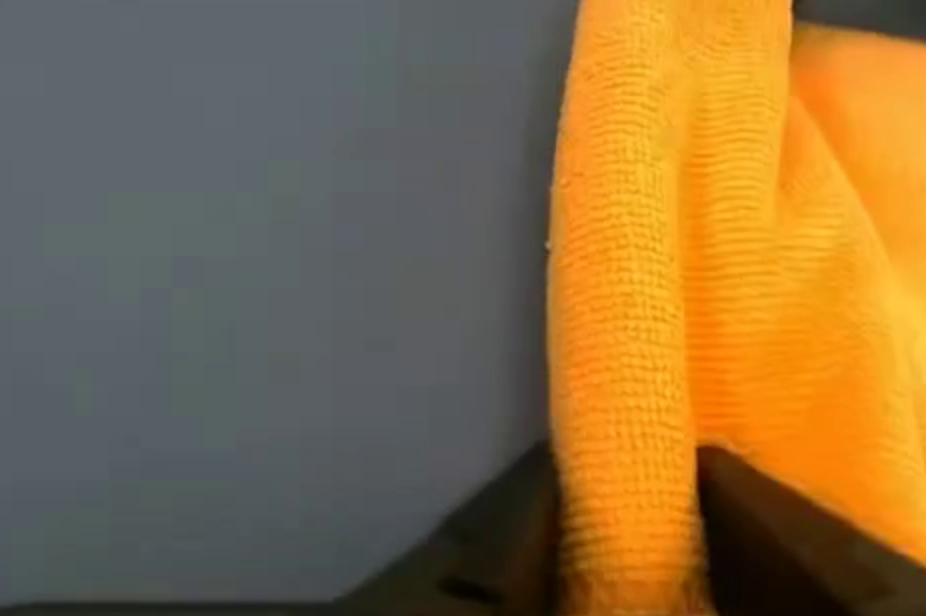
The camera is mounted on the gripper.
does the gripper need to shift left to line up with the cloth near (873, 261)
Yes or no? no
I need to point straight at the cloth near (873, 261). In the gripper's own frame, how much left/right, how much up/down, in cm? right: 5.0 / up: 3.1
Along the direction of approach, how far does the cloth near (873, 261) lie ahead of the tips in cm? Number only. 2.7
